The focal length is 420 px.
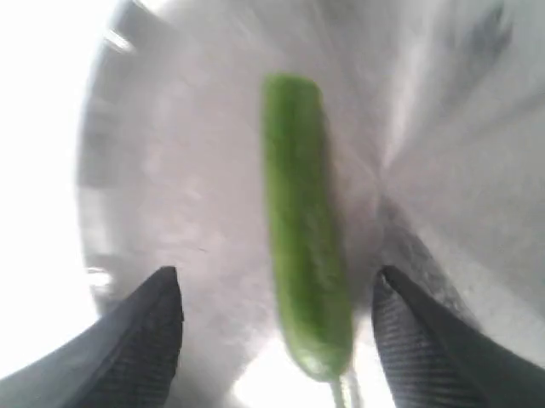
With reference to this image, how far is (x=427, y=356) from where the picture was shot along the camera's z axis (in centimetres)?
8.2

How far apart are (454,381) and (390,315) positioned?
0.106 feet

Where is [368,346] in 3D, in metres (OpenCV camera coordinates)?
(0.037, 0.062, 0.163)

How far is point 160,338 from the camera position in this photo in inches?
3.92

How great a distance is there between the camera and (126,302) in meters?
0.10

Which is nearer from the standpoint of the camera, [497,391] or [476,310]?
[497,391]

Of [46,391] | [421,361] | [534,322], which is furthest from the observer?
[534,322]

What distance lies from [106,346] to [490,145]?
14.5 cm

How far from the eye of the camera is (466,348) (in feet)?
0.25

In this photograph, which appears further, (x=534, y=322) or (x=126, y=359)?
(x=534, y=322)

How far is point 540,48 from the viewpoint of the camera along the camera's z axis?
0.513 feet

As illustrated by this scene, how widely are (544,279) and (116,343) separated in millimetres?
144

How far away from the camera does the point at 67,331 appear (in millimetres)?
206

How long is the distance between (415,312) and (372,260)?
0.268 ft

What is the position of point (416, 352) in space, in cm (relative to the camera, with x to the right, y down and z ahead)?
(3.0, 3.5, 8.7)

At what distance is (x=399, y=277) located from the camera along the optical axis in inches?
4.15

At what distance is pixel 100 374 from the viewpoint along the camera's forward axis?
0.224ft
